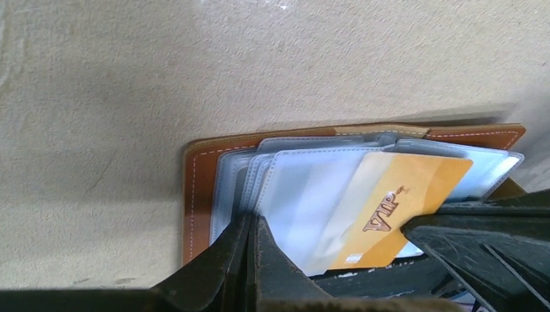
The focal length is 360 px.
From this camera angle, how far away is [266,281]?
0.078m

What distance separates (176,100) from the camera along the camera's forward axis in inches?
4.16

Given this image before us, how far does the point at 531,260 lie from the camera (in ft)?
0.564

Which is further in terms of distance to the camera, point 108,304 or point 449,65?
point 449,65

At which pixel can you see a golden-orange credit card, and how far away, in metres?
(403,200), 0.169 metres

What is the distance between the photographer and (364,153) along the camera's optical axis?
14.2 cm

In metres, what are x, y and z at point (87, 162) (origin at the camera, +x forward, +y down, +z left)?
(0.111, 0.002, 0.059)

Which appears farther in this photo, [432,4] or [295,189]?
[295,189]

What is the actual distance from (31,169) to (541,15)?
18.3 centimetres

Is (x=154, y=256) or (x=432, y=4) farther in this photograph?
(x=154, y=256)

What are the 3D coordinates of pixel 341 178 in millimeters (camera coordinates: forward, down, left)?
(149, 9, -27)

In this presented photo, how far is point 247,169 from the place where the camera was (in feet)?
0.425

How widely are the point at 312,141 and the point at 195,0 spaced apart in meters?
0.067

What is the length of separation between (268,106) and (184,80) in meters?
0.030

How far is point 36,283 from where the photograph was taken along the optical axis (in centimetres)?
15.1

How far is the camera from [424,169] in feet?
0.513

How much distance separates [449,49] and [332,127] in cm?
5.0

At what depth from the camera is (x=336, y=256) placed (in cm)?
19.0
